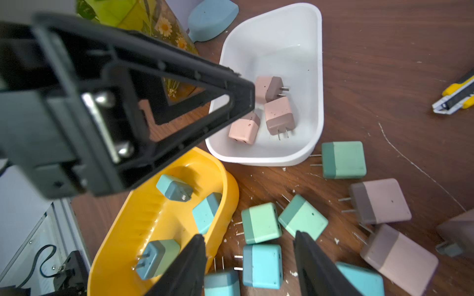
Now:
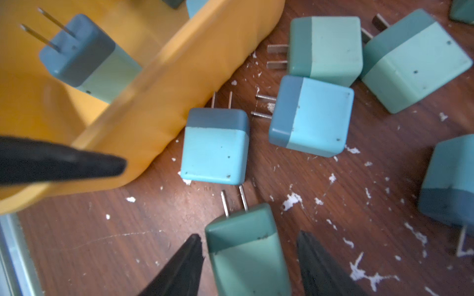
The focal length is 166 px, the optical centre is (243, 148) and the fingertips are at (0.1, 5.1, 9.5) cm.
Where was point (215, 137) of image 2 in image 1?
[218, 293]
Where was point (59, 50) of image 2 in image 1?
[144, 266]
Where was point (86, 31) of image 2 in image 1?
[154, 253]
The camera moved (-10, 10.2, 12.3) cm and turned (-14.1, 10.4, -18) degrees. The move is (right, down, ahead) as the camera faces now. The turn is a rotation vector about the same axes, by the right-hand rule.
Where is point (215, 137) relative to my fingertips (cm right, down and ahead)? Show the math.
Same point in image 1: (218, 293)
Lens distortion: small, but non-square pixels can throw off triangulation
Depth ≈ 11.2 cm
Right of the camera = (x − centre x) × depth / focal length = (215 − 243) × 11.2 / 166 = -1.9 cm
Down from the camera = (y − centre y) × depth / focal length = (137 − 148) × 11.2 / 166 = -0.7 cm
From the fingertips = (right, down, depth) − fingertips = (-1.9, -0.7, 11.2) − (0.1, 5.1, 9.5) = (-2.0, -5.8, 1.7) cm
Would the fingertips close on that exact spot? no
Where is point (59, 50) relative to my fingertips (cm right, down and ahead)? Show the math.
Same point in image 1: (144, 266)
Lens distortion: small, but non-square pixels can throw off triangulation
Depth ≈ 10.8 cm
Right of the camera ≈ -12.0 cm
Down from the camera ≈ -6.0 cm
From the fingertips = (right, down, depth) − fingertips = (-12.0, -6.0, 10.8) − (0.1, 5.1, 9.5) = (-12.1, -11.1, 1.3) cm
Would the fingertips close on that exact spot? no
